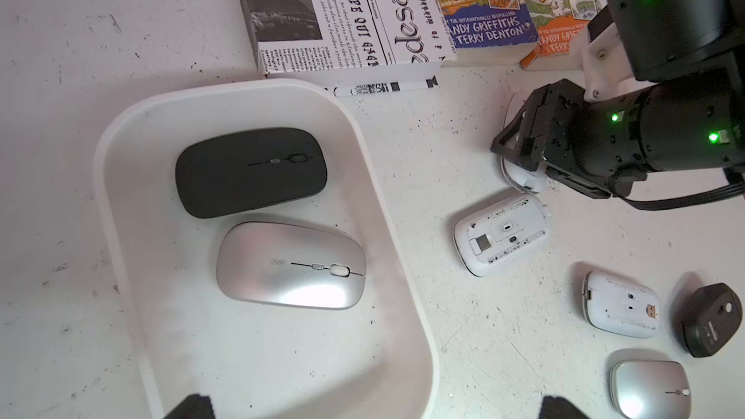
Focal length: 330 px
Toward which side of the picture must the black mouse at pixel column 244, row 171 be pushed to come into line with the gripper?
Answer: right
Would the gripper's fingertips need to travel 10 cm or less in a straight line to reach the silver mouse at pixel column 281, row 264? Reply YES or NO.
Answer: NO
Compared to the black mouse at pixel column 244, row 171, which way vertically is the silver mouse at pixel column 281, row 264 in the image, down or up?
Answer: down
